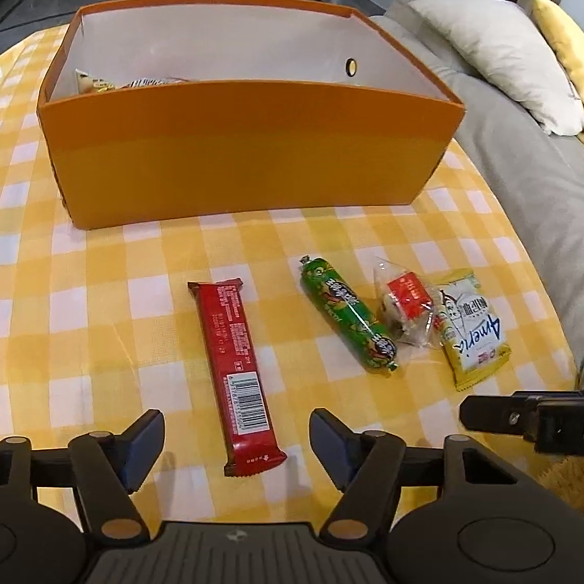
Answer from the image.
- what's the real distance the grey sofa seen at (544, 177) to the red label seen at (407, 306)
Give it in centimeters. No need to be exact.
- Roughly 49 cm.
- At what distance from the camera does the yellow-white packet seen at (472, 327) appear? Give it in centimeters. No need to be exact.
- Roughly 25 cm.
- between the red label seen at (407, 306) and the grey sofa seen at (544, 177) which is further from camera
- The grey sofa.
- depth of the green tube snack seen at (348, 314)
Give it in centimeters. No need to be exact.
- Roughly 24 cm.
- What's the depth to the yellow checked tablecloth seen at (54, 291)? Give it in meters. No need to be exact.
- Roughly 0.25 m.
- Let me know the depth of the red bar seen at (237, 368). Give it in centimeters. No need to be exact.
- Roughly 22 cm.
